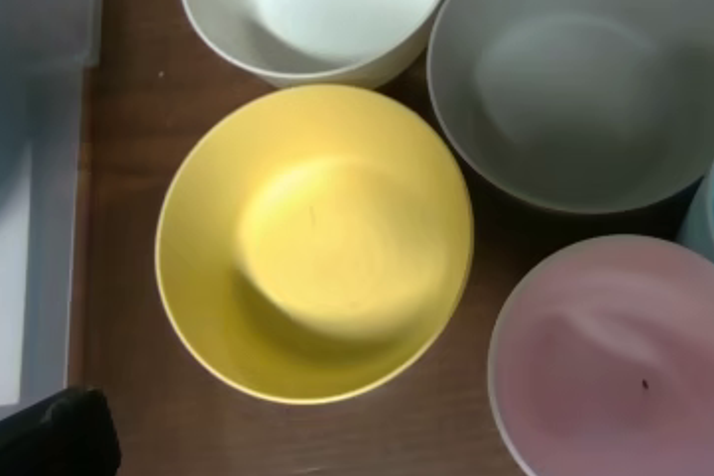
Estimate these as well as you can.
whats the distance to the yellow bowl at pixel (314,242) from the gripper fingers
(in centimeters) Use a full sentence.
=> The gap between the jaw tips and the yellow bowl is about 18.9 centimetres.
Euclidean distance, fingertips → the pink cup (centimeters)? Tell me briefly.
=> The pink cup sits 17.7 centimetres from the gripper's fingertips.
